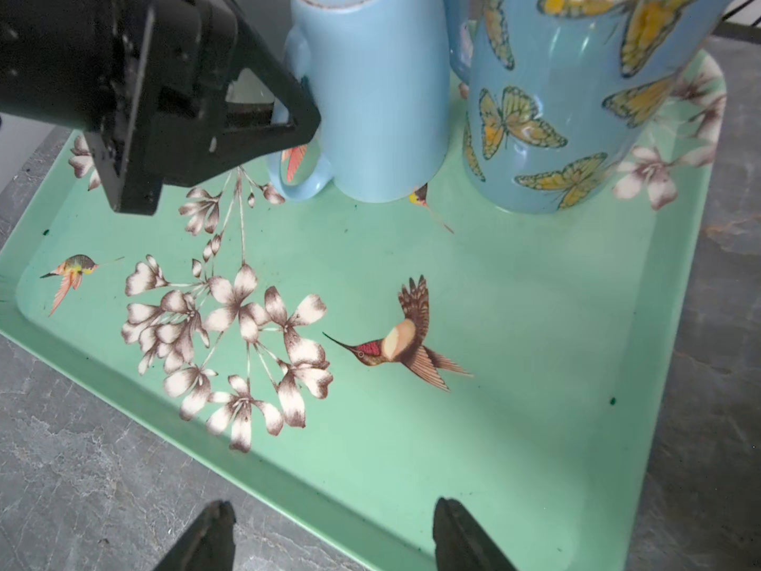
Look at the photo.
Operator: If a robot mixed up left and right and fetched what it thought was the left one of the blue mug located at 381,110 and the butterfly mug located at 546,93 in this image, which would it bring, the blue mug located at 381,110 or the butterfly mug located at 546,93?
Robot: the butterfly mug
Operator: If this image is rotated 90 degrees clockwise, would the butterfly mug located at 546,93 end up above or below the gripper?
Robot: below
